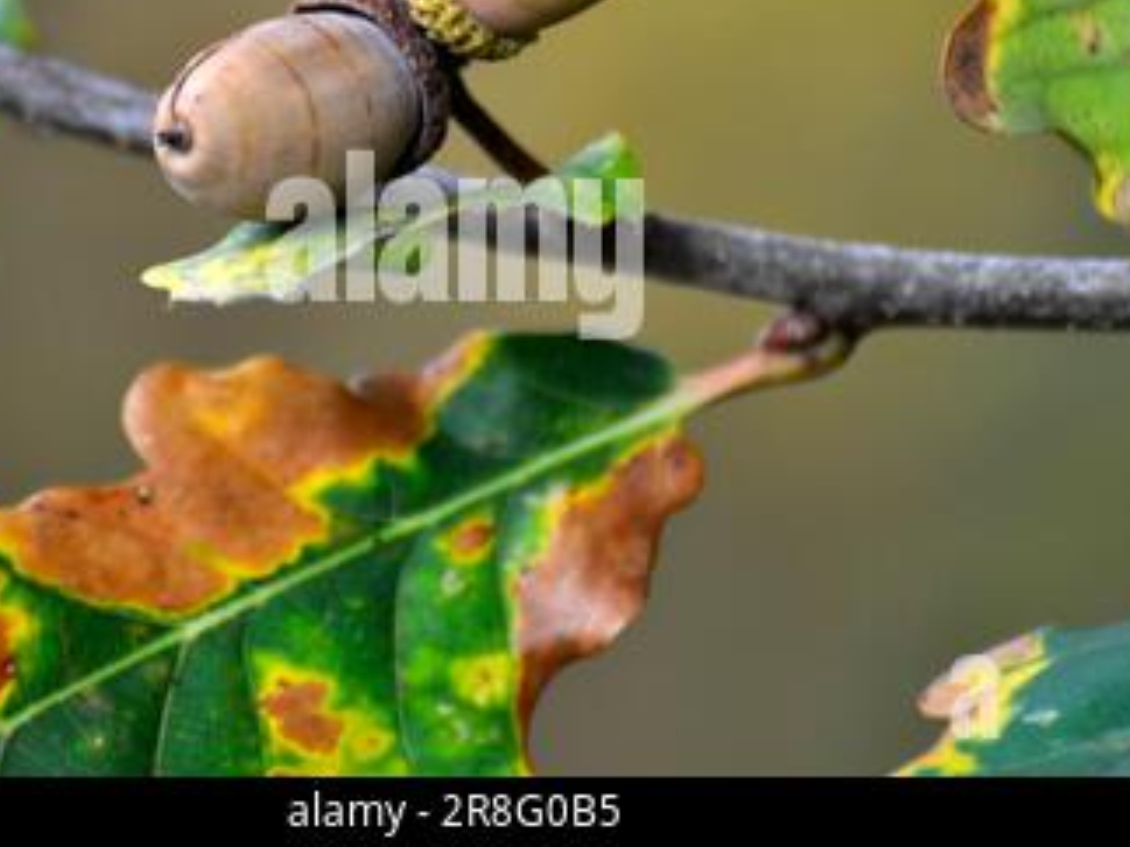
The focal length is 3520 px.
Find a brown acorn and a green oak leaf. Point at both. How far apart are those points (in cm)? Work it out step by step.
Brown acorn: pixel (285, 110), depth ≈ 26.8 cm
Green oak leaf: pixel (397, 229), depth ≈ 26.8 cm
Offset in the image plane ≈ 1.2 cm
Depth offset = 26.8 - 26.8 = 0.0 cm
Total distance = √(offset in the image plane² + depth offset²) = √(1.2² + 0.0²) = 1.2 cm
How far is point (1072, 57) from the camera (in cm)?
30.9
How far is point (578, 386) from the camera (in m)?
0.330
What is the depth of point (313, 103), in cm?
26.9
